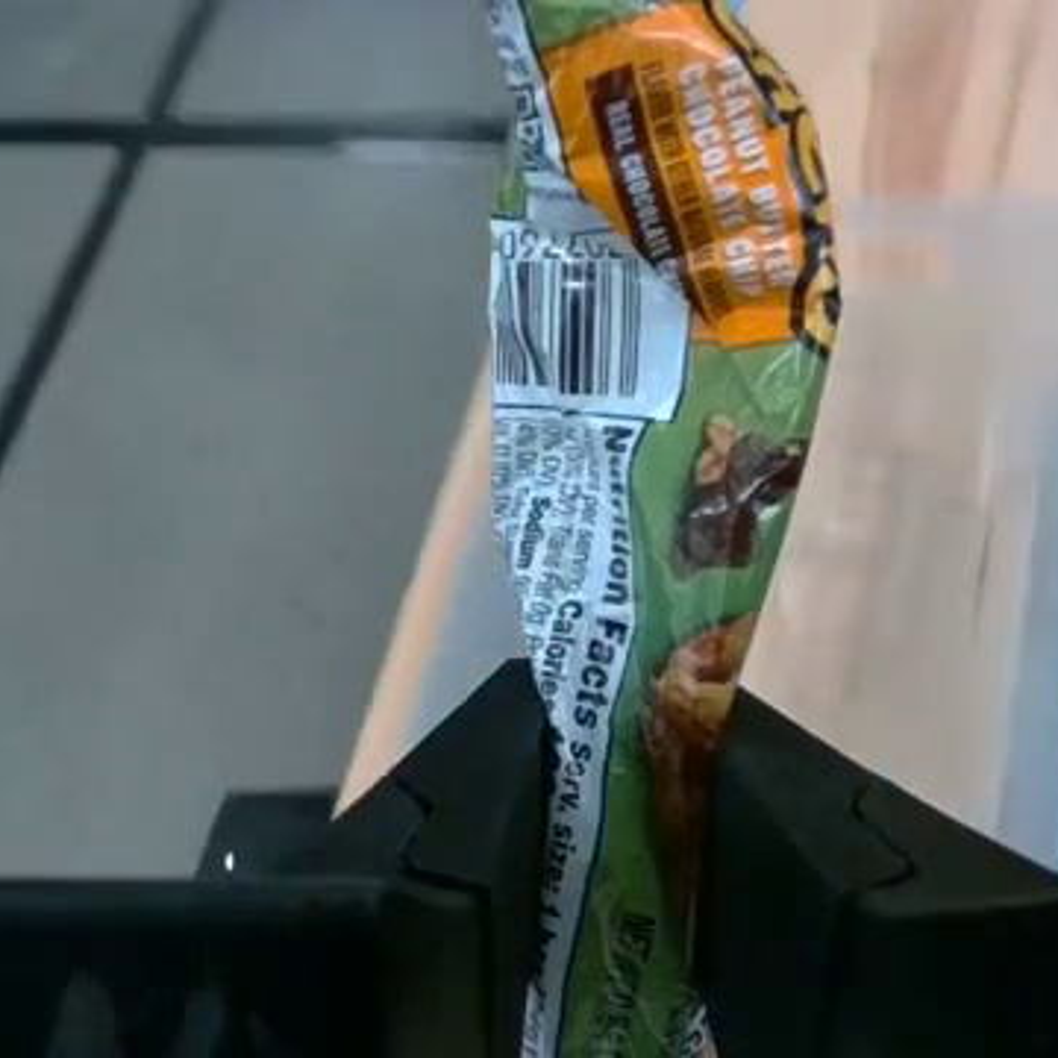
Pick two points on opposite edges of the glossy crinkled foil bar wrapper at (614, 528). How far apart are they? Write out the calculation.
Actual size ≈ 2.6 cm
Edge pixels: (498, 528), (786, 528)
Size in the image = 786 - 498 = 288 px
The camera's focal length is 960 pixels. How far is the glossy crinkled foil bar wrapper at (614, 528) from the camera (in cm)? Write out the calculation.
Distance from the camera = focal length · actual size / size in the image = 960 · 2.6 / 288 = 8.7 cm
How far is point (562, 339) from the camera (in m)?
0.09
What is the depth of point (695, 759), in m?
0.08
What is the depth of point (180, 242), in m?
1.83
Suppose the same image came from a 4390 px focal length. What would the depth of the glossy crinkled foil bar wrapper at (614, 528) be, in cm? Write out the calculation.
Distance from the camera = focal length · actual size / size in the image = 4390 · 2.6 / 288 = 39.6 cm
